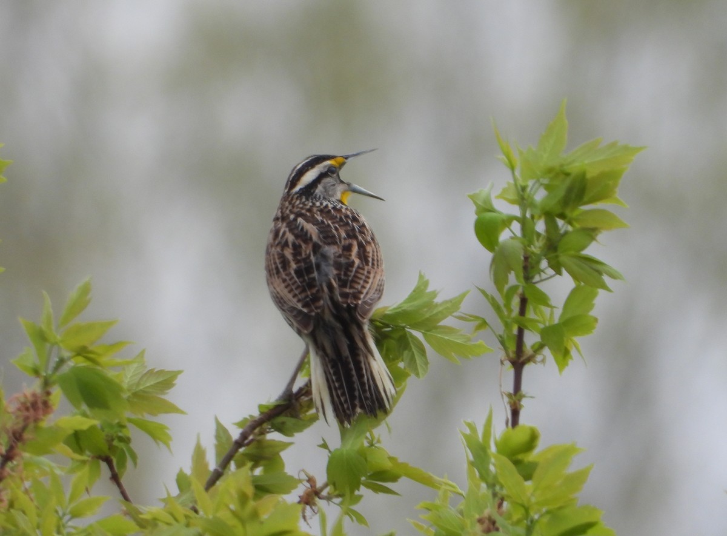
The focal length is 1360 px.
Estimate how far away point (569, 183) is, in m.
1.027
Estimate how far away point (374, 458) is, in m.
1.030
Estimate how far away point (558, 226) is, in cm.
104.5
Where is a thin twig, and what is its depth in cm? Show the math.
Location: (518, 352)
Edge pixels: (512, 427), (526, 254)
Apparent span = √((526 - 512)² + (427 - 254)²) = 174 px
Actual span ≈ 12.8 cm
Depth = focal length × actual span / apparent span = 1360 × 12.8 / 174 = 100.0 cm
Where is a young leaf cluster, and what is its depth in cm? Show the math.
Location: (549, 239)
Edge pixels: (521, 363), (563, 106)
Apparent span = √((563 - 521)² + (363 - 106)²) = 260 px
Actual span ≈ 19.8 cm
Depth = focal length × actual span / apparent span = 1360 × 19.8 / 260 = 103.6 cm
